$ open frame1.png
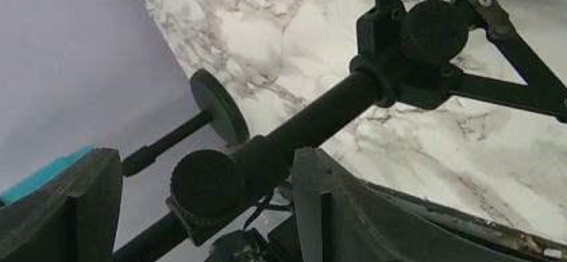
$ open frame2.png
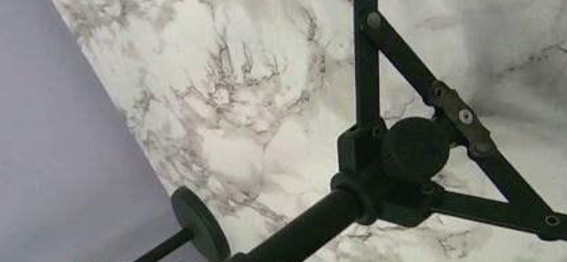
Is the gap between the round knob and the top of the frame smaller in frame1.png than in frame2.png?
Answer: Yes.
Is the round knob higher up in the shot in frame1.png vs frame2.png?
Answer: Yes.
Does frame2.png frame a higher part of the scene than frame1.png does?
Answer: Yes.
